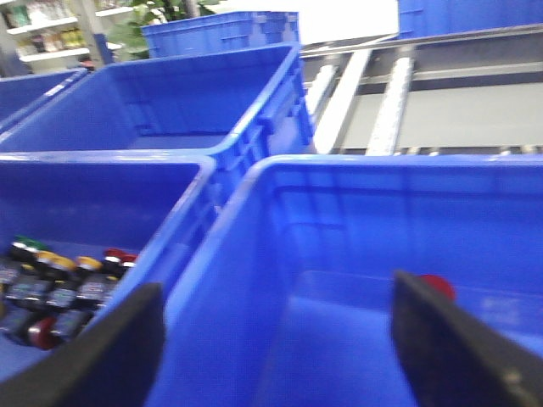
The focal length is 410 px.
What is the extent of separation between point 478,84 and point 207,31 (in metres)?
0.87

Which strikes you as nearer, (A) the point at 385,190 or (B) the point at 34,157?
(A) the point at 385,190

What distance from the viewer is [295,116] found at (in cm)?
63.5

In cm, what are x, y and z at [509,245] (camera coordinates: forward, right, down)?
(36.4, 20.4, 4.4)

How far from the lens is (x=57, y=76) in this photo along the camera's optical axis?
0.81 m

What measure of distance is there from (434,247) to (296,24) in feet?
4.93

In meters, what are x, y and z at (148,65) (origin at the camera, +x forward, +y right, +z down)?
(0.765, -0.232, -0.236)

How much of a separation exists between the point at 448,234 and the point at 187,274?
234 millimetres

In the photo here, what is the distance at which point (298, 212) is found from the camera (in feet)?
1.40

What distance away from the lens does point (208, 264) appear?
12.43 inches

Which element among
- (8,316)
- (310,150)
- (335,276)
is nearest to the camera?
(335,276)

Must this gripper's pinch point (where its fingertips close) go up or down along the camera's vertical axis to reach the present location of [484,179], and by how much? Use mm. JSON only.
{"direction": "up", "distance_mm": 44}

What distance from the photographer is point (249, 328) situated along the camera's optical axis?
374mm

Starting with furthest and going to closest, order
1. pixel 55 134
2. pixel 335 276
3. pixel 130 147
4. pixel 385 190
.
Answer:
pixel 130 147 > pixel 55 134 > pixel 335 276 > pixel 385 190

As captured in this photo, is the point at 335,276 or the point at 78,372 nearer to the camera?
the point at 78,372

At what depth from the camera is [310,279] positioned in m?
0.47

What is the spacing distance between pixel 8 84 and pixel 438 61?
886 millimetres

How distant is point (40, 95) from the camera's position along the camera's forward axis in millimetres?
843

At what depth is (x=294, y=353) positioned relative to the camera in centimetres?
41.2

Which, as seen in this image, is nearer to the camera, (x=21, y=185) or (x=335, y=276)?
(x=335, y=276)

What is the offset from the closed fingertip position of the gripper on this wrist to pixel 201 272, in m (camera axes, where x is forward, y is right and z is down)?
(0.193, -0.055, 0.026)

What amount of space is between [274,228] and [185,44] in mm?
1174

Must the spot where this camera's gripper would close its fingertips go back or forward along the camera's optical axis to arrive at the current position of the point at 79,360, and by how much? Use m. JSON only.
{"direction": "back", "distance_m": 0.041}

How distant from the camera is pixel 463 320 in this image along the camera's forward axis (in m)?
0.09

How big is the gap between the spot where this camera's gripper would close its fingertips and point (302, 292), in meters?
0.35

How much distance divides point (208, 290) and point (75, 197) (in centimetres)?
33.0

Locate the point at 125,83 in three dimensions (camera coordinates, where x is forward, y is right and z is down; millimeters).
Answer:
(811, -288, -216)
